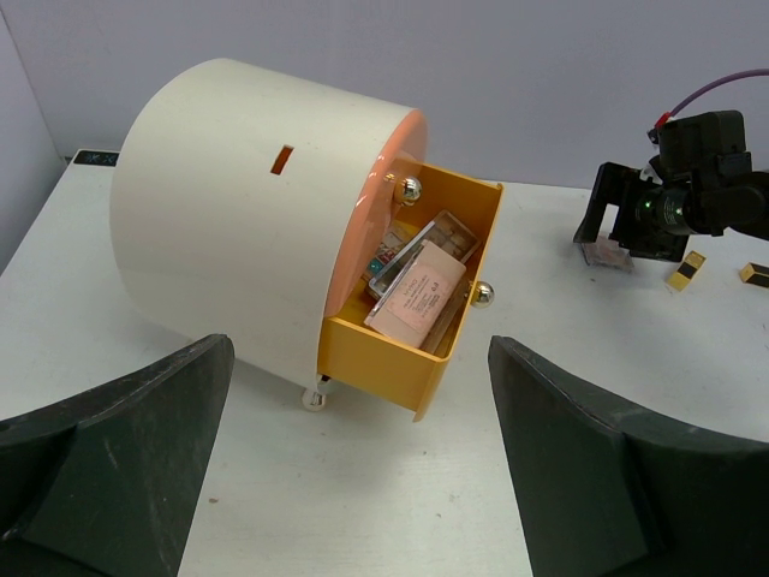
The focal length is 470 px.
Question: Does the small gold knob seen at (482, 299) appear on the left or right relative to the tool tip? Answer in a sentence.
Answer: With the gripper as reference, the small gold knob seen at (482, 299) sits to the right.

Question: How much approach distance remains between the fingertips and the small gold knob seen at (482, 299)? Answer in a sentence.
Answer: Looking down the gripper's axis, the fingertips are behind the small gold knob seen at (482, 299) by 0.159 meters.

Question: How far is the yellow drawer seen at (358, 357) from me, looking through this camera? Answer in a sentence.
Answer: The camera is separated from the yellow drawer by 0.322 meters.

